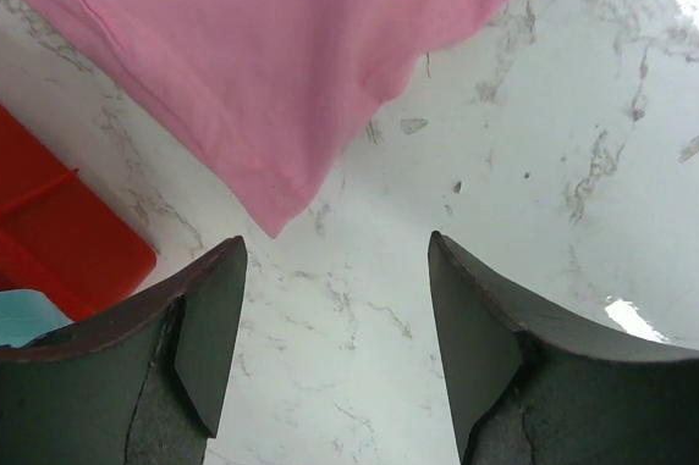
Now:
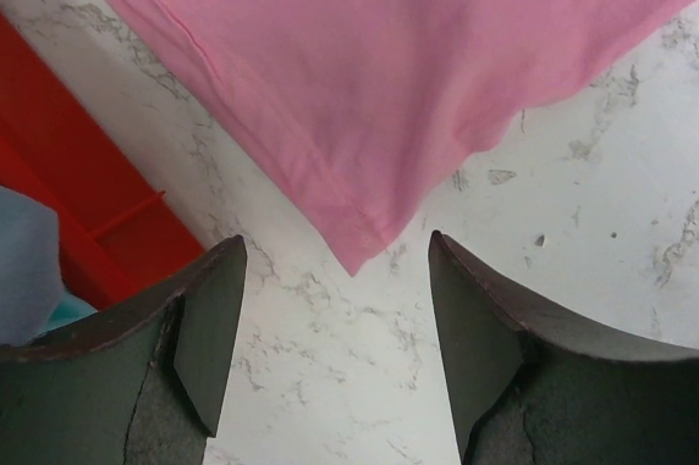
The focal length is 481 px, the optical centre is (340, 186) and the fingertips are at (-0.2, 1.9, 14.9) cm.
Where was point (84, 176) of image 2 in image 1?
out of view
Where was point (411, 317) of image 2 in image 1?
[342, 278]
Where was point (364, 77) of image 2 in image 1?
[265, 32]
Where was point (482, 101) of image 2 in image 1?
[382, 48]
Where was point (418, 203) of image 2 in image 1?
[333, 158]
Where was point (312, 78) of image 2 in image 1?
[213, 37]
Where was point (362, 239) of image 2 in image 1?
[280, 200]
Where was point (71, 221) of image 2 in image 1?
out of view
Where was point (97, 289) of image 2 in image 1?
out of view
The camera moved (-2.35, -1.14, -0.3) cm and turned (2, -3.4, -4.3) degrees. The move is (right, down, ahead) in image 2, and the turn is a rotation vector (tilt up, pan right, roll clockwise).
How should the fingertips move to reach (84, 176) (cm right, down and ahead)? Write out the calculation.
Same point in image 1: out of view, so can't triangulate
Depth ≈ 20.9 cm
Right of the camera = (x − centre x) × depth ÷ focal length = (84 − 340) × 20.9 ÷ 481 = -11.1 cm
Down from the camera = (y − centre y) × depth ÷ focal length = (176 − 186) × 20.9 ÷ 481 = -0.4 cm
From the fingertips = (right, down, depth) − fingertips = (-11.1, -0.4, 20.9) − (-0.2, 1.9, 14.9) = (-10.9, -2.3, 6.0) cm
Between the fingers? no
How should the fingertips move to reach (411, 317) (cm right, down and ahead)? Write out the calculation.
Same point in image 1: (342, 278)
Lens distortion: small
Corrected for the turn = (342, 278) rotated by (-2, 3.4, 4.3) degrees = (363, 297)
Parallax in x = 363 − 411 = -48 px
Pixels from centre = 363 − 340 = 23 px
Depth = (focal length × move right − pixels from centre × move ahead) ÷ parallax = (481 × (-2.35) − 23 × (-0.3)) ÷ (-48) = (-1130.35 − (-6.9)) ÷ (-48) = -1123.45 ÷ (-48) = 23.4 cm
Right of the camera = (x − centre x) × depth ÷ focal length = (411 − 340) × 23.4 ÷ 481 = 3.5 cm
Down from the camera = (y − centre y) × depth ÷ focal length = (317 − 186) × 23.4 ÷ 481 = 6.4 cm
From the fingertips = (right, down, depth) − fingertips = (3.5, 6.4, 23.4) − (-0.2, 1.9, 14.9) = (3.7, 4.5, 8.5) cm
Between the fingers? no
